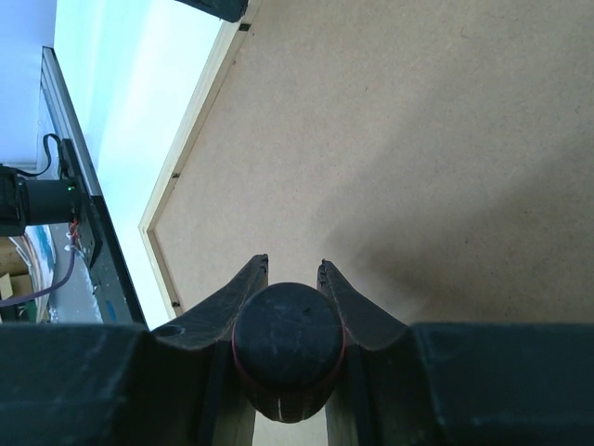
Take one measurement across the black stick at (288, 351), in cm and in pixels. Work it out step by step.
Physical size: about 3.2 cm
Edges: (288, 282), (288, 423)
Apparent size = 423 - 282 = 141 px
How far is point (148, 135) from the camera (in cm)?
31.8
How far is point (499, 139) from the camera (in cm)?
10.8
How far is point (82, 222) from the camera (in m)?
0.496
